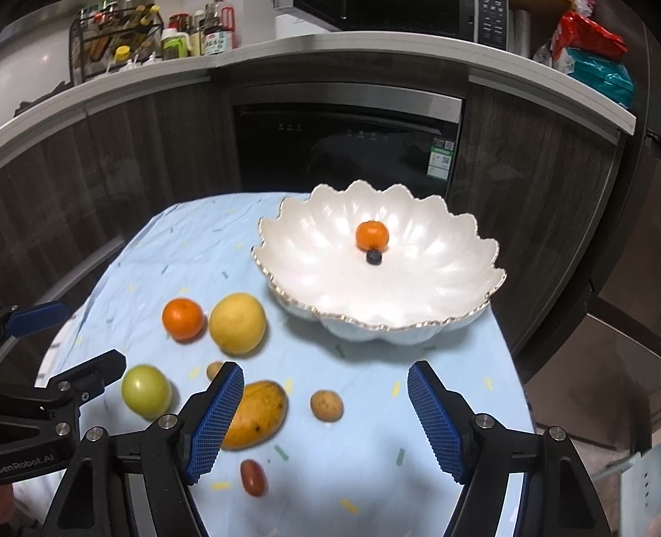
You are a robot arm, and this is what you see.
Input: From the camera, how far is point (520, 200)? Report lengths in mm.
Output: Roughly 442 mm.
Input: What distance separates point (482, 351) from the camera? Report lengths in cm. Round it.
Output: 25 cm.
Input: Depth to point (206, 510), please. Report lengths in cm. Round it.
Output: 13 cm or so.
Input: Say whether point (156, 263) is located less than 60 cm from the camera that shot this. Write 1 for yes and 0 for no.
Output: 1
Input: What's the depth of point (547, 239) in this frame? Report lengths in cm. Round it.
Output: Close to 44 cm.
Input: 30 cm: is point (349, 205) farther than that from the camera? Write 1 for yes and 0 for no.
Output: 1
